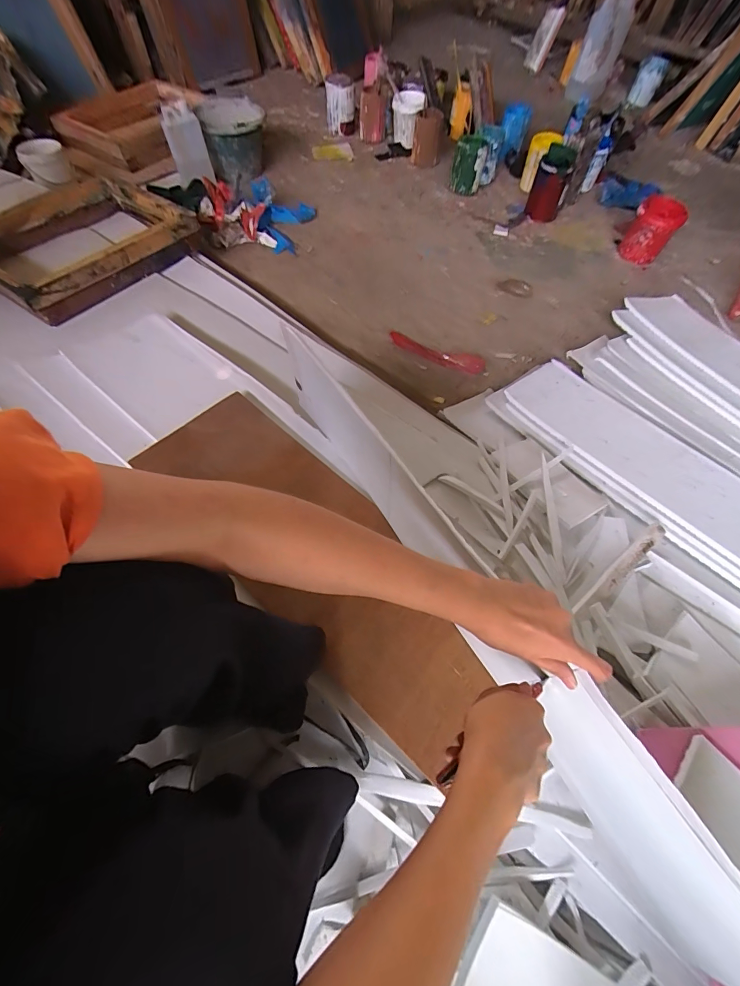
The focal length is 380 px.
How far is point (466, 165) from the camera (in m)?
1.284
